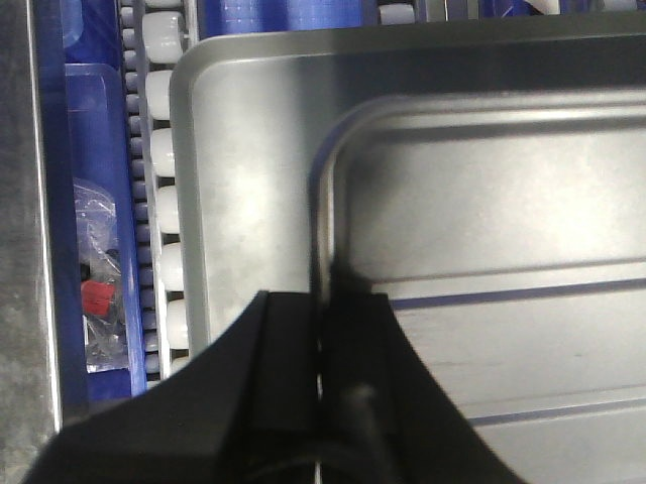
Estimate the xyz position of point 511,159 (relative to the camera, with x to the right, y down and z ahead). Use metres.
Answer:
(0.054, -0.016, 0.137)

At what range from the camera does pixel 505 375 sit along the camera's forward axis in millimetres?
149

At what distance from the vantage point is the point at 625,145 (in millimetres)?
140

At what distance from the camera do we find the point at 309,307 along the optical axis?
10.9 cm

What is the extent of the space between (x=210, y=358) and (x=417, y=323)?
7.4 centimetres

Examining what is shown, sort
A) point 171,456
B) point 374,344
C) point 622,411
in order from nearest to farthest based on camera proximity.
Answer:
point 171,456, point 374,344, point 622,411

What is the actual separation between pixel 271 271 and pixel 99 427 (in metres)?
0.216

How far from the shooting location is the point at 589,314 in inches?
5.86

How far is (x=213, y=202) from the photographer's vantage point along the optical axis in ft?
0.933

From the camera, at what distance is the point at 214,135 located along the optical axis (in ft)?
0.950

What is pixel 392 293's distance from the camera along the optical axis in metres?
0.137

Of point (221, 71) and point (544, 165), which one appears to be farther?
point (221, 71)

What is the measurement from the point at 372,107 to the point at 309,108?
0.582 feet

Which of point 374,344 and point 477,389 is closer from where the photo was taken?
point 374,344

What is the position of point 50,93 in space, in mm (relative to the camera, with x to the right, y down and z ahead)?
(-137, -67, 264)

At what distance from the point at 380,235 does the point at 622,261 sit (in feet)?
0.243

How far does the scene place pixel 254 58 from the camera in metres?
0.295

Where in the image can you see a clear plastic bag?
(96, 292)
